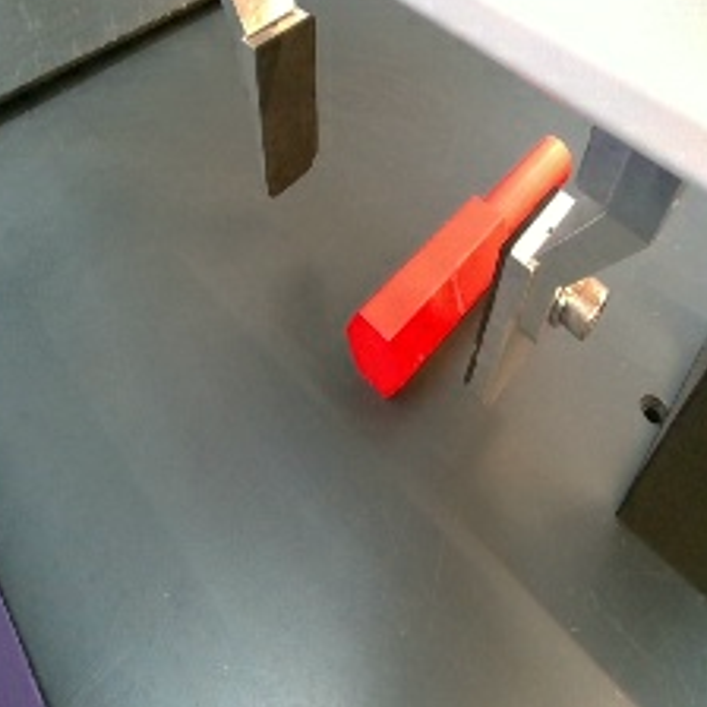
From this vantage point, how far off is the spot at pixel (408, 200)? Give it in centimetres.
19.3
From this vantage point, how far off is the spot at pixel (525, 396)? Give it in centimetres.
14.7
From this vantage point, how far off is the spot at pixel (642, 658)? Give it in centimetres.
11.1
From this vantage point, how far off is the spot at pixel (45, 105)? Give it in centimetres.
23.5
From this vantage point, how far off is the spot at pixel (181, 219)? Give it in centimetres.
19.0
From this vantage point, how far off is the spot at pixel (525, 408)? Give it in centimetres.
14.5
